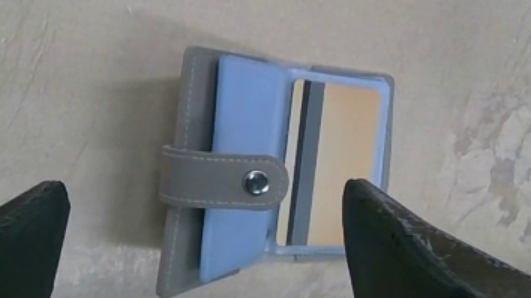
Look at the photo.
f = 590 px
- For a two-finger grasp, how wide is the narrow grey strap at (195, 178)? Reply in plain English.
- Close to 0.020 m.
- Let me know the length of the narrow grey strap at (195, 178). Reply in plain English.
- Maybe 0.048 m.
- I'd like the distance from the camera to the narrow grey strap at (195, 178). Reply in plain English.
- Around 0.219 m.
